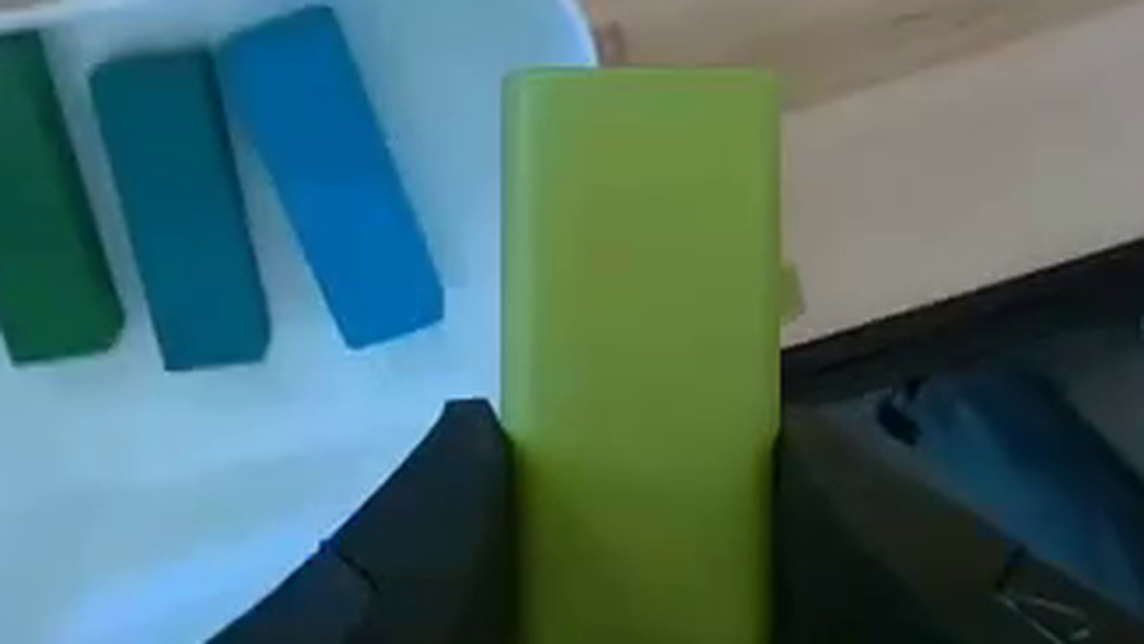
**Question:** A point one quarter of the way from the yellow-green bar block at (631, 316) toward the blue bar lies on which side of the yellow-green bar block at (631, 316), left or right?
**Answer:** left

**Question:** Under the convention that brightness falls off with distance from the lens in a depth image, which object shows up more dimly, the blue bar or the yellow-green bar block at (631, 316)?
**Answer:** the blue bar

**Question:** If a zoomed-in crop is centered on the blue bar and I want it on the yellow-green bar block at (631, 316) instead, which way do I slide the crop, left or right?
**Answer:** right

**Question:** Using a heat-style depth colormap where near is light and far is dark, would the yellow-green bar block at (631, 316) or the blue bar be the darker patch? Answer the blue bar or the yellow-green bar block at (631, 316).
**Answer:** the blue bar

**Question:** Moving your eyes upward from the bottom of the picture, which do you hit first: the yellow-green bar block at (631, 316) or the blue bar?
**Answer:** the yellow-green bar block

